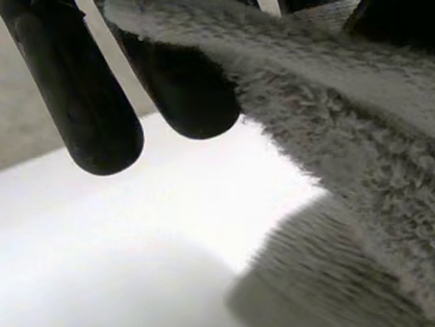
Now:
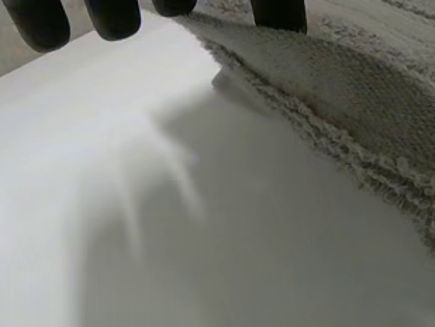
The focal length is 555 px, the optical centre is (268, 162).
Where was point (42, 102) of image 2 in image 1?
out of view
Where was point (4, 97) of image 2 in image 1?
out of view
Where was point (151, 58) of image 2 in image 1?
[108, 212]
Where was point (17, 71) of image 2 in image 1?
out of view
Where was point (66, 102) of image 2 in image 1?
out of view
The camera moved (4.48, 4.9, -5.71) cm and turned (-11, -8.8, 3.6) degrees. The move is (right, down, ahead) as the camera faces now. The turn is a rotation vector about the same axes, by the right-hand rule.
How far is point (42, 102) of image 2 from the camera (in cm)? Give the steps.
Same point in image 1: out of view, so can't triangulate
Depth by eye ≈ 45.3 cm
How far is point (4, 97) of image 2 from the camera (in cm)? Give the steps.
Same point in image 1: out of view, so can't triangulate
Depth by eye ≈ 49.6 cm
